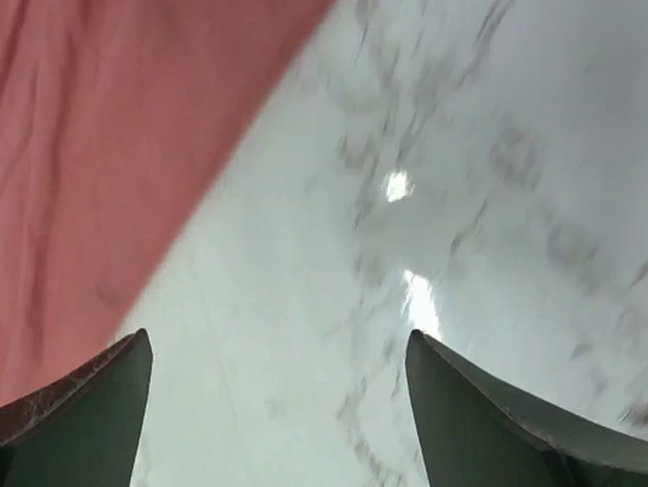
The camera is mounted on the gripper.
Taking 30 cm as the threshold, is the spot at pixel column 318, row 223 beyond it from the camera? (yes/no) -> no
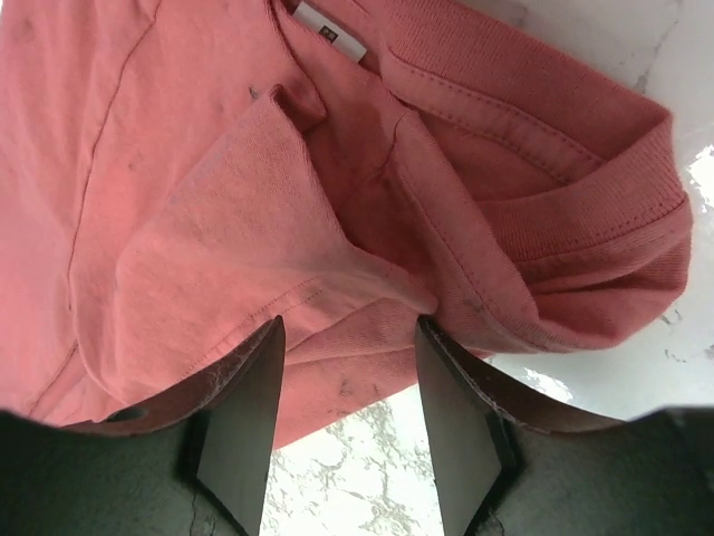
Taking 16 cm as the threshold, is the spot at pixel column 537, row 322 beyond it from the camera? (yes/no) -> no
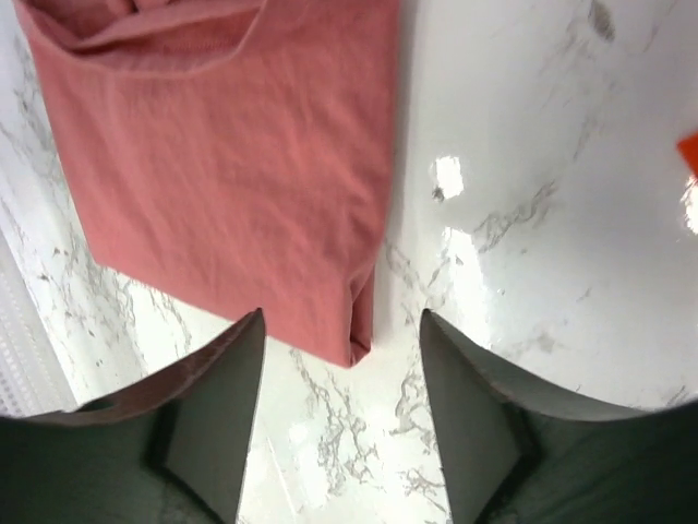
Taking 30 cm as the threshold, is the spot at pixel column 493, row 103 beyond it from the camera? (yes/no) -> no
